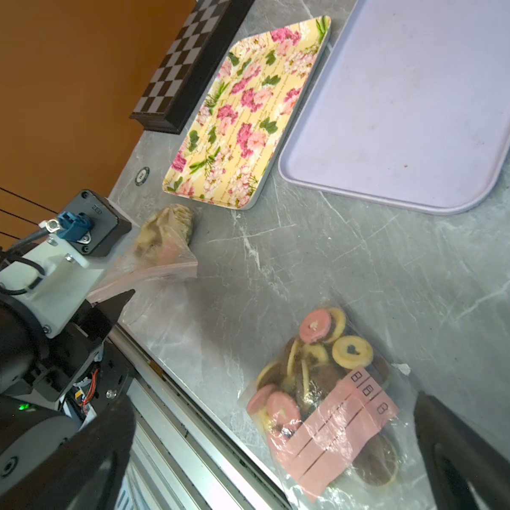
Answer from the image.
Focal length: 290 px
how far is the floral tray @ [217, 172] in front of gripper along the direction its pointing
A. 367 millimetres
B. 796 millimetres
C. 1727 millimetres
A. 367 millimetres
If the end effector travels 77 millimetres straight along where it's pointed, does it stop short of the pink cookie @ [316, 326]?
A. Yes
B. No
A. Yes
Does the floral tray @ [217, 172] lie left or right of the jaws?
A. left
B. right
A. left
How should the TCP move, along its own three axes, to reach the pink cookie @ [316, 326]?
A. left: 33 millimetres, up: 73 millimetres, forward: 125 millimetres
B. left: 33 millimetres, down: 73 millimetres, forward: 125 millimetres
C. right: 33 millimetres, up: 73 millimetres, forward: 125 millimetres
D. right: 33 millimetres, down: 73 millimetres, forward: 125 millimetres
D. right: 33 millimetres, down: 73 millimetres, forward: 125 millimetres
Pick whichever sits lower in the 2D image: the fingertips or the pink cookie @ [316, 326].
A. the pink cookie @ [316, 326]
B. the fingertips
B. the fingertips
